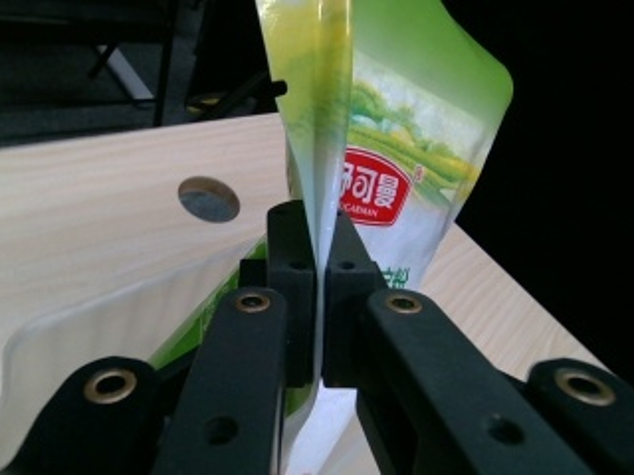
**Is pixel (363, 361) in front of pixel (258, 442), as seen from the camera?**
no

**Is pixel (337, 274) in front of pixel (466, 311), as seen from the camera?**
yes

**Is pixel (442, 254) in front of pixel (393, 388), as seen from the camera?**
no

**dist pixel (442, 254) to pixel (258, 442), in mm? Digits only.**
402

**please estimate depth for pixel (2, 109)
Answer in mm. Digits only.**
1059

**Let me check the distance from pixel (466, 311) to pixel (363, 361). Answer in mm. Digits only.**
330

